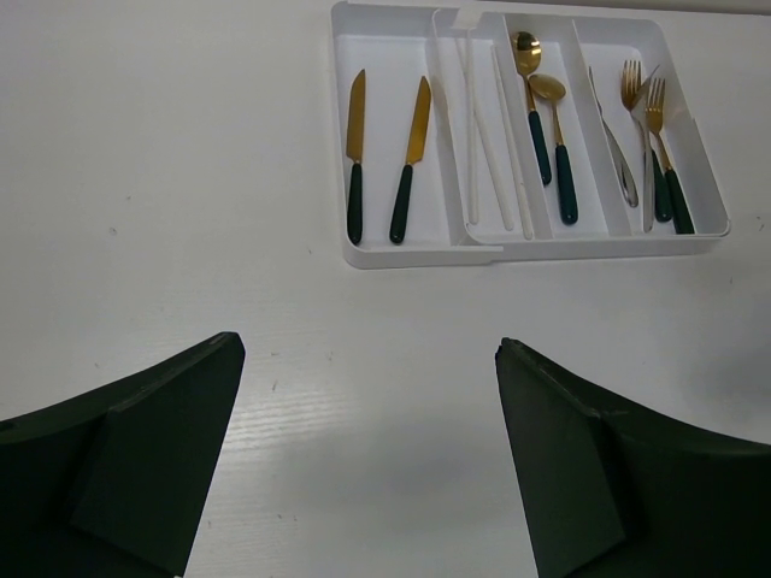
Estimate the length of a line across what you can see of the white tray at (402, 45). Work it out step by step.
True size ≈ 36.8 cm
Edge pixels: (337, 136), (694, 120)
Size in pixels = √((694 − 337)² + (136 − 120)²) = 357 px
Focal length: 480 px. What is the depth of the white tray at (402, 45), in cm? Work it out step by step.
Distance = focal length × true size / size in pixels = 480 × 36.8 / 357 = 49.5 cm
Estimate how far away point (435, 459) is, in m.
0.384
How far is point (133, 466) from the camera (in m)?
0.088
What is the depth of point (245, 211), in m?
0.424
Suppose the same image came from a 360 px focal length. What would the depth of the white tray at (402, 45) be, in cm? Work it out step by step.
Distance = focal length × true size / size in pixels = 360 × 36.8 / 357 = 37.1 cm
